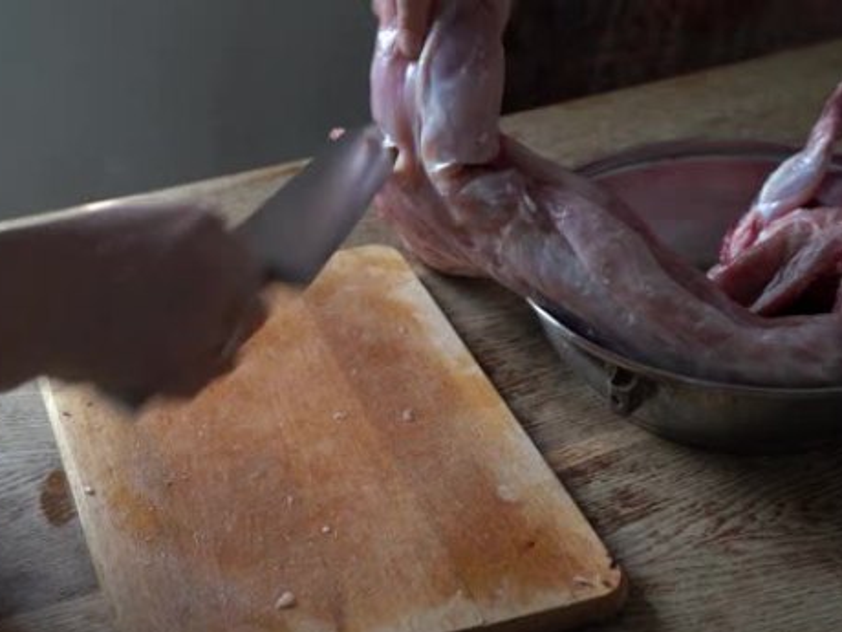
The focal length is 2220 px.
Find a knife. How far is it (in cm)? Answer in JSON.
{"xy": [308, 217], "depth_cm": 118.7}
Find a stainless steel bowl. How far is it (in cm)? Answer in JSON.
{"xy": [775, 413], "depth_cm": 121.9}
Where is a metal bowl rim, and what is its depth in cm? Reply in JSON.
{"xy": [786, 151], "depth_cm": 140.1}
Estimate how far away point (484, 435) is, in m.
1.268
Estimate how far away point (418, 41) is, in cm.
128.2
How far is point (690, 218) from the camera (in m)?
1.405
